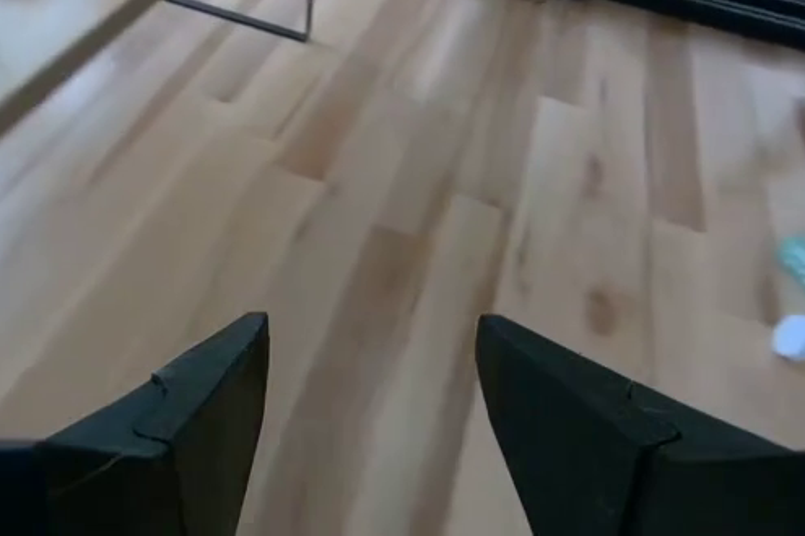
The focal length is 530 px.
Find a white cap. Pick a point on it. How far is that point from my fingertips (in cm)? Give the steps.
Where the fingertips would meet: at (384, 340), depth ≈ 11.0 cm
White cap: at (799, 333), depth ≈ 30.7 cm
Ahead = object depth - fingertip depth = 30.7 - 11.0 = 19.7 cm
Right of the fingertips ≈ 26.4 cm
Down from the fingertips ≈ 3.2 cm
Straight-line distance = √(ahead² + right² + down²) = √(19.7² + 26.4² + 3.2²) = 33.1 cm
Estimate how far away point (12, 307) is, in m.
0.289
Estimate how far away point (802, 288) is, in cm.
34.8
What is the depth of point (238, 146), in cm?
37.7
